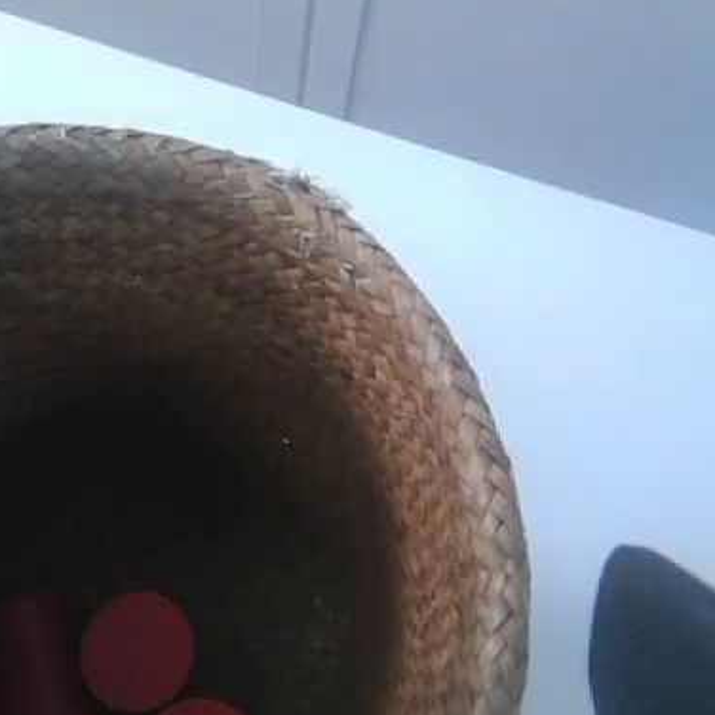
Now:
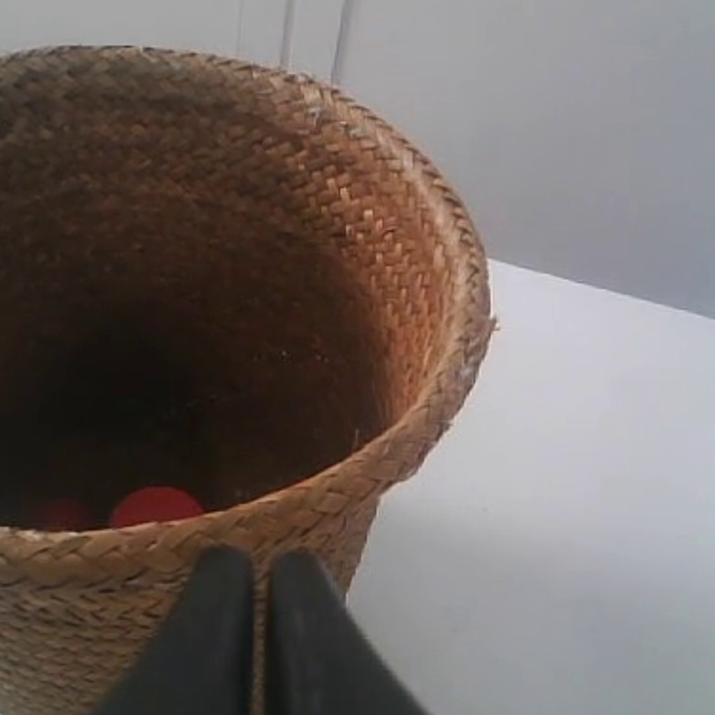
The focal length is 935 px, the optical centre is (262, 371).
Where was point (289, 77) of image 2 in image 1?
[275, 178]
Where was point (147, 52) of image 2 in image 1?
[72, 136]
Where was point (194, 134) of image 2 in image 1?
[150, 229]
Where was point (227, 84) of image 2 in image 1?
[188, 180]
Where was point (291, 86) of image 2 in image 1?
[278, 195]
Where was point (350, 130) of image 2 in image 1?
[358, 278]
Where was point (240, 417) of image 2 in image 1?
[241, 471]
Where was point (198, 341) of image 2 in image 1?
[184, 406]
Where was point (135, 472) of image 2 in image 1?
[122, 530]
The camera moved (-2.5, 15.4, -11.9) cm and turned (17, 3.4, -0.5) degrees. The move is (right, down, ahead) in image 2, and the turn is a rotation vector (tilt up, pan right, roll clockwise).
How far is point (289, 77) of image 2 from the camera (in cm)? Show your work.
Same point in image 1: (275, 178)
Lens distortion: small
With the camera's turn undone = (275, 178) rotated by (-17, -3.4, 0.5) degrees = (220, 458)
Disparity in y = 458 - 77 = 381 px
Pixels from centre = 458 - 371 = 87 px
Depth = (focal length * move down - pixels from centre * move ahead) / disparity = (935 * 15.4 - 87 * (-11.9)) / 381 = (14399 - (-1035.3)) / 381 = 15434.3 / 381 = 40.5 cm
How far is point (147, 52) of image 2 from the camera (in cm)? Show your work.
Same point in image 1: (72, 136)
Lens distortion: small
With the camera's turn undone = (72, 136) rotated by (-17, -3.4, 0.5) degrees = (20, 415)
Disparity in y = 415 - 52 = 363 px
Pixels from centre = 415 - 371 = 44 px
Depth = (focal length * move down - pixels from centre * move ahead) / disparity = (935 * 15.4 - 44 * (-11.9)) / 363 = (14399 - (-523.6)) / 363 = 14922.6 / 363 = 41.1 cm
